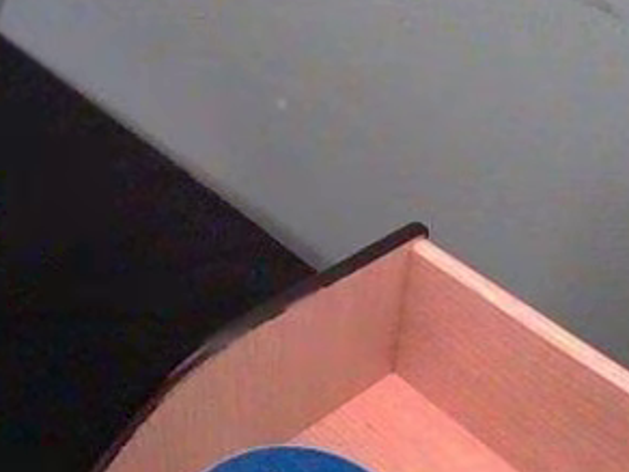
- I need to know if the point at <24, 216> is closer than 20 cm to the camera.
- No.
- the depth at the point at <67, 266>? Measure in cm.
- The depth is 44.4 cm.
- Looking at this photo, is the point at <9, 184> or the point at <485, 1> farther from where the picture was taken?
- The point at <9, 184> is further away.
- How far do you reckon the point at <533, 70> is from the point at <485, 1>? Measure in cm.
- 3.0 cm or so.
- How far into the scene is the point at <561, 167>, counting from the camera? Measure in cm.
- 31.3 cm from the camera.
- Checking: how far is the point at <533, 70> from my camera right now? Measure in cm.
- The camera is 30.6 cm from the point at <533, 70>.
